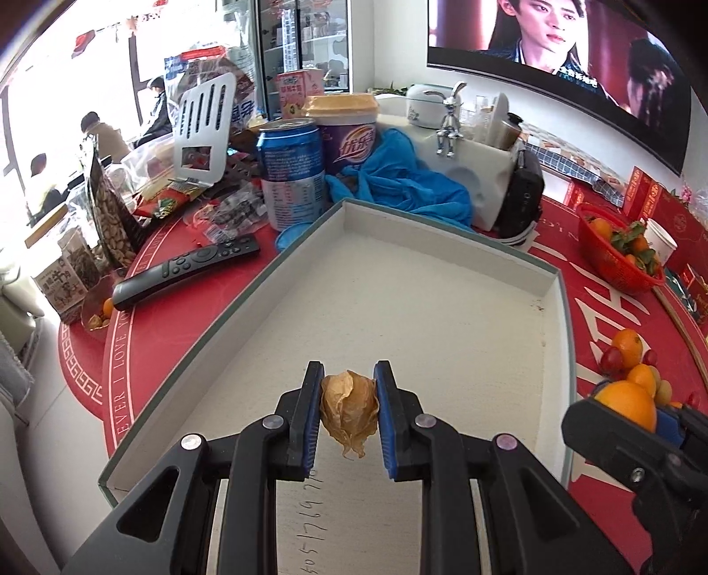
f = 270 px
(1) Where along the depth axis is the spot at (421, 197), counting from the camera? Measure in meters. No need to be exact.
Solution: ~0.23 meters
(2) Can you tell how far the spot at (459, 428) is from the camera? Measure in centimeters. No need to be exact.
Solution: ~13 centimeters
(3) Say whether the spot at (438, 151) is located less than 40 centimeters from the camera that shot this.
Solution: Yes
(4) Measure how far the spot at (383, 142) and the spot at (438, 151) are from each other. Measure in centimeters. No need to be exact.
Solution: ~6 centimeters
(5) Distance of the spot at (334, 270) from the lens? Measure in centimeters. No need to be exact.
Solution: ~22 centimeters
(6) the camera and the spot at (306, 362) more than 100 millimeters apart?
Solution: Yes
